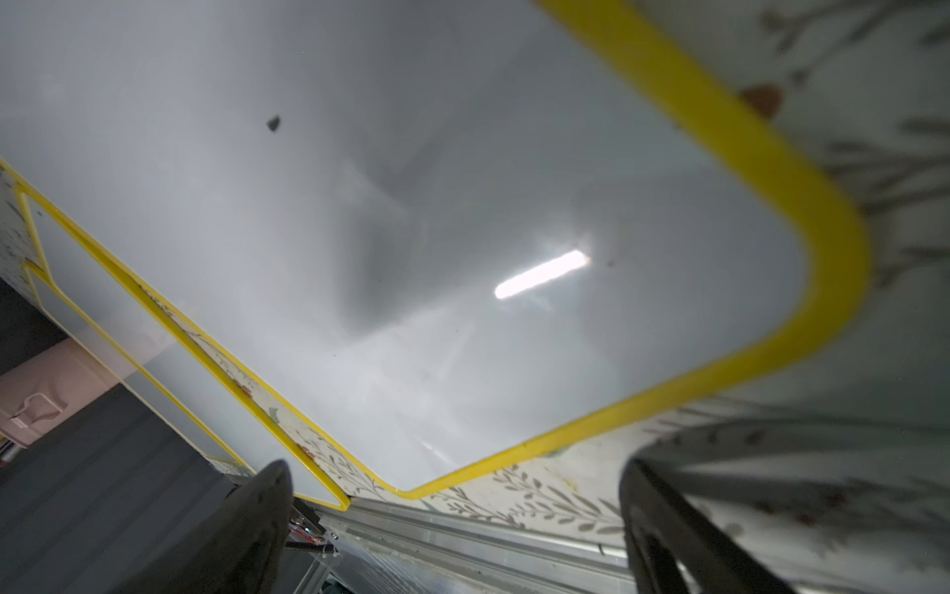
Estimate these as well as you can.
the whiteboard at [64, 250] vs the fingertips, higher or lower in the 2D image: higher
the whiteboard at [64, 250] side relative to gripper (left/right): left
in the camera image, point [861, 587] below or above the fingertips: below
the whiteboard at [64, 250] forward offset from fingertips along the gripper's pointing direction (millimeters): 165
